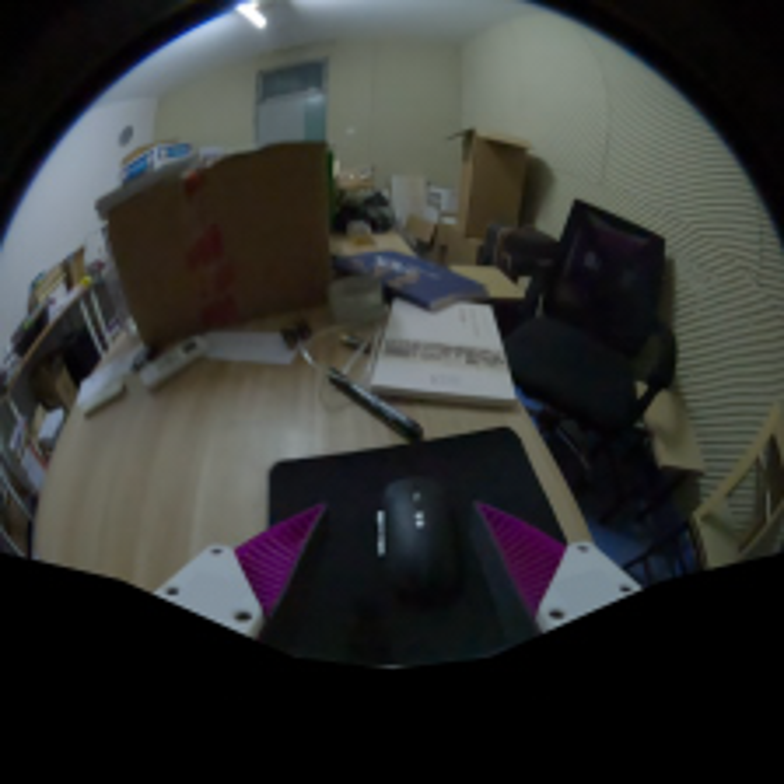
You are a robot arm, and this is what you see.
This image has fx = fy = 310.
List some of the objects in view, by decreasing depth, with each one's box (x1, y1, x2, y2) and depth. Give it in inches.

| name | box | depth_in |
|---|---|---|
| cardboard box | [406, 217, 483, 266] | 90.1 |
| cardboard box | [452, 130, 528, 238] | 57.5 |
| black office chair | [504, 200, 676, 476] | 38.0 |
| blue book | [332, 252, 486, 312] | 21.9 |
| white paper sheet | [203, 332, 298, 364] | 17.4 |
| cardboard box | [108, 144, 332, 346] | 15.9 |
| white book | [371, 298, 518, 406] | 15.8 |
| white power strip | [140, 336, 206, 388] | 15.0 |
| black pen | [329, 368, 424, 441] | 12.6 |
| black computer mouse | [382, 476, 462, 606] | 7.6 |
| black mouse pad | [262, 427, 564, 665] | 7.4 |
| white power strip | [154, 546, 262, 637] | 2.7 |

